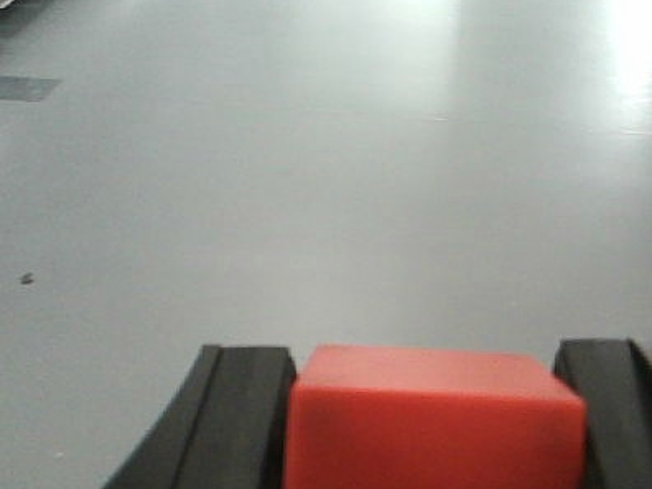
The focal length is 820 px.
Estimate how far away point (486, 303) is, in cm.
157.4
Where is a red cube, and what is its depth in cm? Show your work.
Pixel: (433, 461)
Endpoints: (285, 471), (580, 475)
Size in the image = sqrt((580 - 285)**2 + (475 - 471)**2) = 295 px
True size ~ 3.4 cm
Depth = focal length * true size / size in the image = 820 * 3.4 / 295 = 9.5 cm
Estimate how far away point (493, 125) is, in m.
2.094
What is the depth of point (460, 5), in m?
2.696
